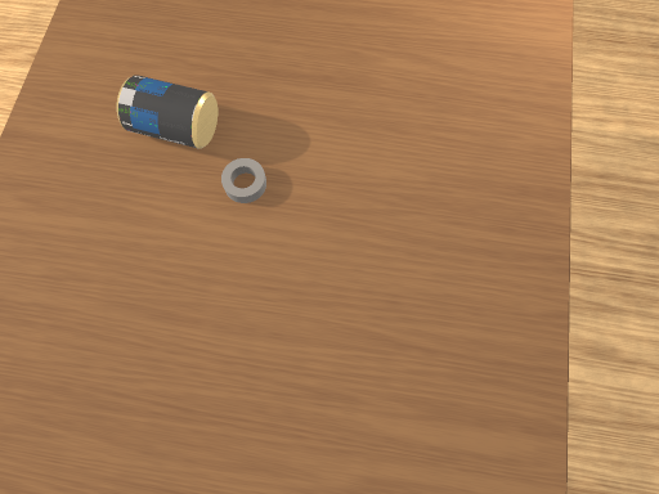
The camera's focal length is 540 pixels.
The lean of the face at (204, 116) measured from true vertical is 2°.
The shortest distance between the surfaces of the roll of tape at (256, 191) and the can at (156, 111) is 4.3 cm.
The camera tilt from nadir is 20°.
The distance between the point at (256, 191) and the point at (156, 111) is 15.9 cm.
